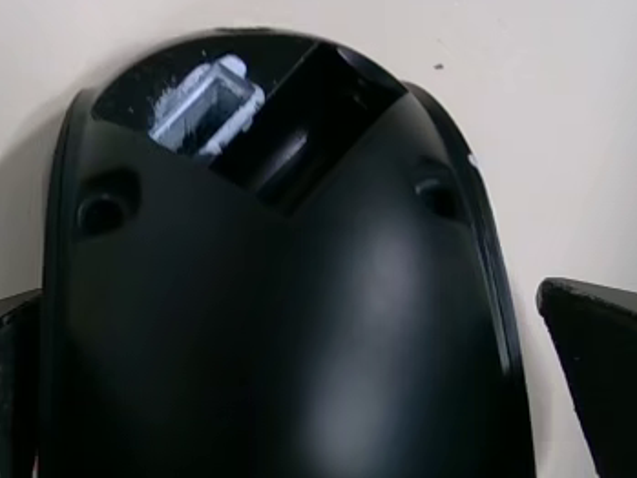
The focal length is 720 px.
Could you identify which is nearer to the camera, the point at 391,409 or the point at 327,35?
the point at 391,409

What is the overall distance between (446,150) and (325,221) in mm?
22

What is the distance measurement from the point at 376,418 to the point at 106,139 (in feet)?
0.159

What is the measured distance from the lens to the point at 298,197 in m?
0.092

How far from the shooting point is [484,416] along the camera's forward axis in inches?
3.33

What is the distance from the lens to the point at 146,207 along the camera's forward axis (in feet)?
0.279

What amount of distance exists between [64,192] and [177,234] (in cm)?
1.6

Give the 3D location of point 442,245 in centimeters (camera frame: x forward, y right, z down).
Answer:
(9.1, 1.5, 0.1)

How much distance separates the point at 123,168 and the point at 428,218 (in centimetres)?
3.9

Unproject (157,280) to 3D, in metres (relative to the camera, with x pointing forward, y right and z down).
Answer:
(0.081, -0.018, 0.005)

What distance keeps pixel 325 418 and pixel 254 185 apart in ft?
0.110

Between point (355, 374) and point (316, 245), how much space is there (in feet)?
0.052

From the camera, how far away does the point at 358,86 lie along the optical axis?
0.108m

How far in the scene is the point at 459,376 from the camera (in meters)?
0.086

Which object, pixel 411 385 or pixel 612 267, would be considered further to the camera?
pixel 612 267

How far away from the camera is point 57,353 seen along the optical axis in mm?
76

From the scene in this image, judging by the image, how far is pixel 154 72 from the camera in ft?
0.328

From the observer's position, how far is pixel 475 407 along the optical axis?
0.085 metres

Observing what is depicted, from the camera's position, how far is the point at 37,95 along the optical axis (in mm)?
114

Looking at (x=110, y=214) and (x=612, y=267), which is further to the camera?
(x=612, y=267)

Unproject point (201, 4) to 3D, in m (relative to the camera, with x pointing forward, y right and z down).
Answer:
(0.127, -0.021, -0.042)
